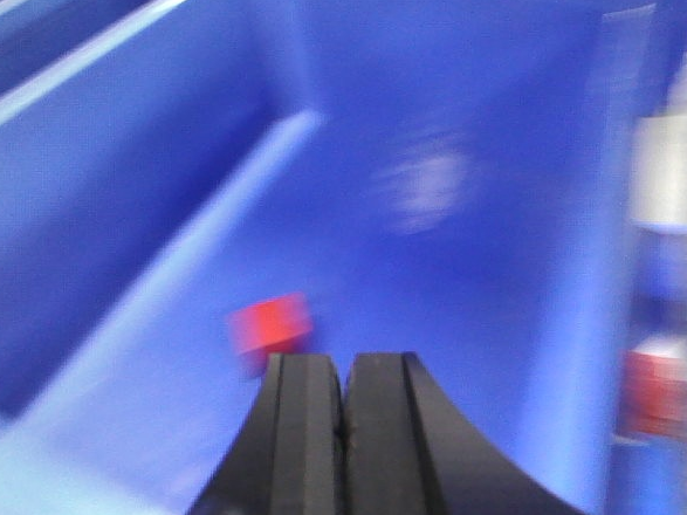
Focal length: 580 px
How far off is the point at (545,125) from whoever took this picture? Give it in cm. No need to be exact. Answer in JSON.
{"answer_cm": 53}

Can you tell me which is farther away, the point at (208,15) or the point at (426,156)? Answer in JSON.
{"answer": "point at (426,156)"}

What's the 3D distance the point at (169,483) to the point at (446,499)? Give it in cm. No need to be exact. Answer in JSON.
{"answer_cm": 33}

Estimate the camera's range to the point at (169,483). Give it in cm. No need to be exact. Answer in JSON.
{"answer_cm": 36}

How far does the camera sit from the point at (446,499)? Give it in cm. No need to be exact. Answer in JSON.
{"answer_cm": 7}

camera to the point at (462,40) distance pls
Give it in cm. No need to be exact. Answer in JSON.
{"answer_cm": 51}

